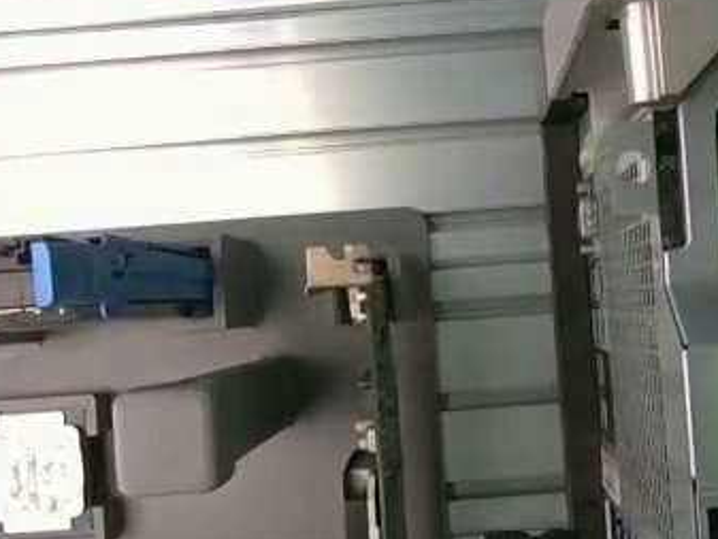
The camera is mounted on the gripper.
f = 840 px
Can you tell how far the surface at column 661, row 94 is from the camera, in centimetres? around 20.1 centimetres
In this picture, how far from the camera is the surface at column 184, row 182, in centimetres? around 38.7 centimetres
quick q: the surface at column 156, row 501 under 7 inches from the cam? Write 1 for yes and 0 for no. 0
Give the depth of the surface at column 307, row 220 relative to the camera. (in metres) around 0.372 metres
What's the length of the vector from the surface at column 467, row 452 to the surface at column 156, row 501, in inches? around 5.3 inches
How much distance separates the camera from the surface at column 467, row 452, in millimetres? around 367 millimetres
